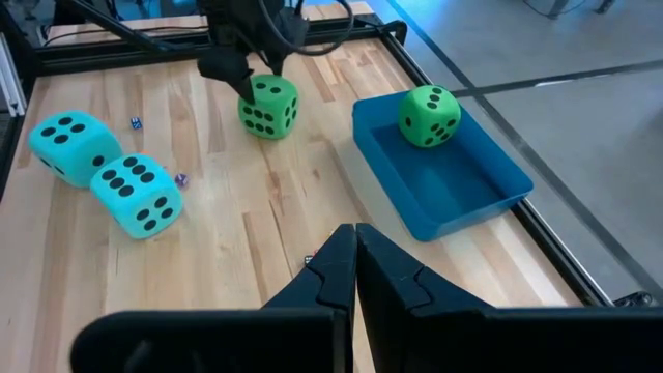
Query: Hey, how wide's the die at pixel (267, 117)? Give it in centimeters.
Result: 9.8 cm
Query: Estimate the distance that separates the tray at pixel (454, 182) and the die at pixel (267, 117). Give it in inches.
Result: Roughly 12.7 in in a straight line.
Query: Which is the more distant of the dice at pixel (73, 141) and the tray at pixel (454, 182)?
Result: The tray.
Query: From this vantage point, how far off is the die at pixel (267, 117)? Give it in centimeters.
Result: Approximately 54.9 cm.
